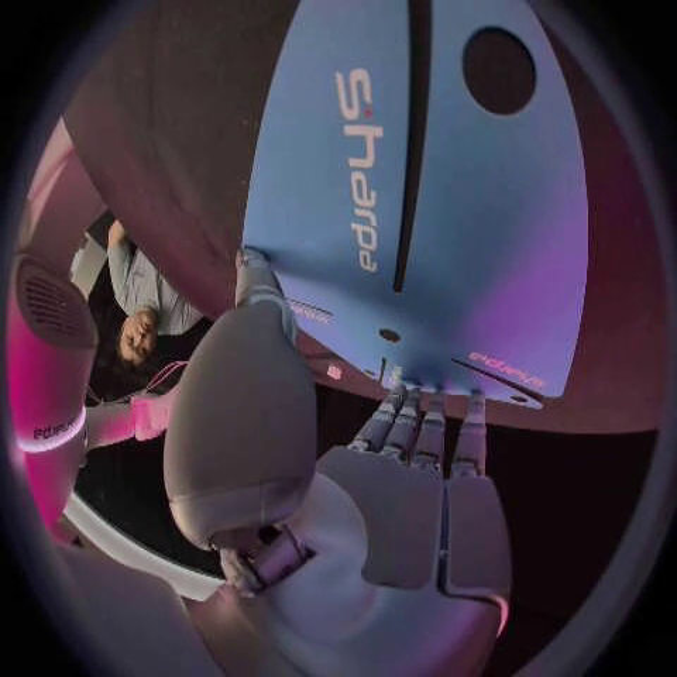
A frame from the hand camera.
The z-distance from the camera to the spot at (208,177) is 0.070 m.
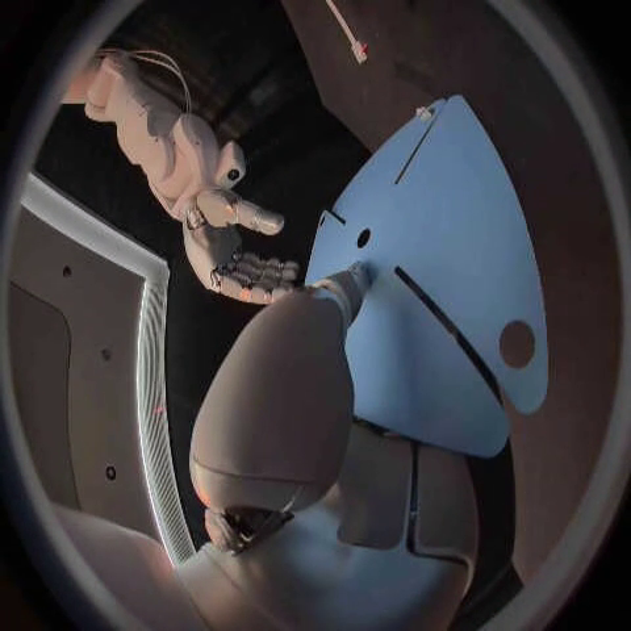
The z-distance from the camera to the spot at (174,360) is 0.896 m.
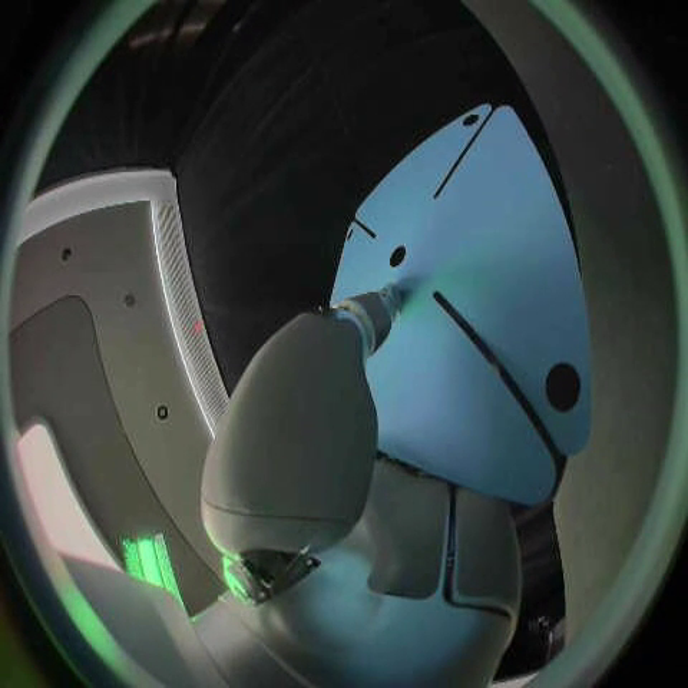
The z-distance from the camera to the spot at (178,270) is 0.912 m.
